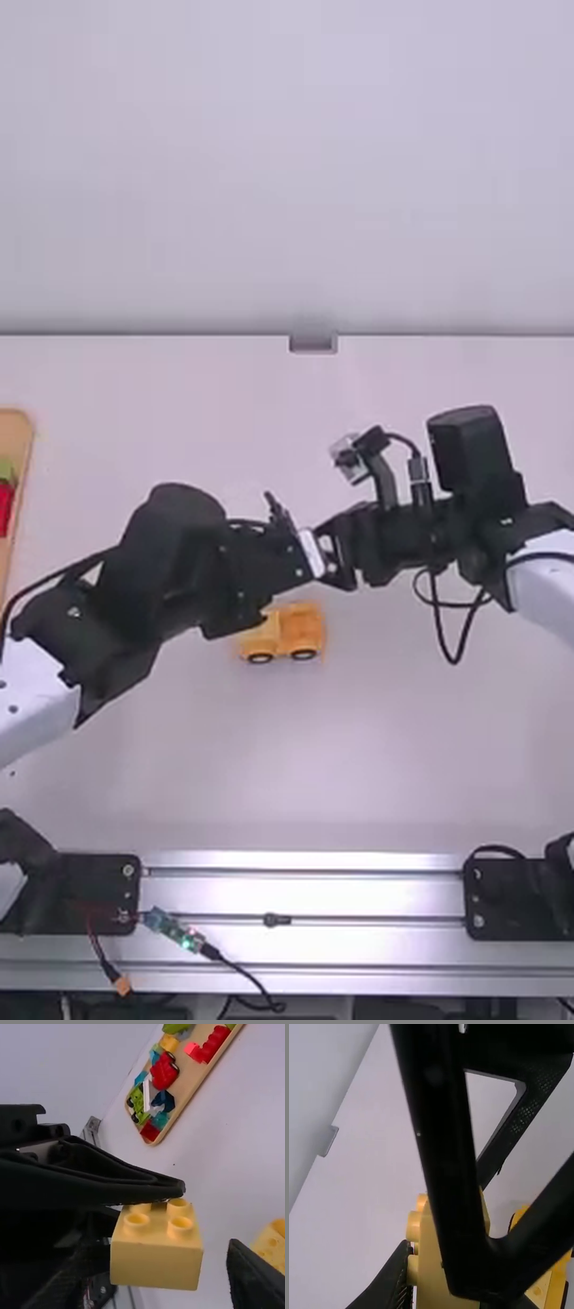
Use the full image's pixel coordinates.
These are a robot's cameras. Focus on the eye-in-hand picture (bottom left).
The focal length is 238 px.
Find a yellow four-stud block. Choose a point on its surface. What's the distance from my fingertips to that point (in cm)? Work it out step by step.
Where the fingertips would meet: at (157, 1253), depth ≈ 9.5 cm
Yellow four-stud block: at (155, 1265), depth ≈ 8.4 cm
Ahead = object depth - fingertip depth = 8.4 - 9.5 = -1.1 cm
Right of the fingertips ≈ -0.1 cm
Down from the fingertips ≈ 0.0 cm
Straight-line distance = sqrt(ahead^2 + right^2 + down^2) = sqrt((-1.1)^2 + (-0.1)^2 + 0.0^2) = 1.1 cm
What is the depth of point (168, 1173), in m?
0.429
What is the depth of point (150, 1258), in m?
0.083
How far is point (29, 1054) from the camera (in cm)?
65.3
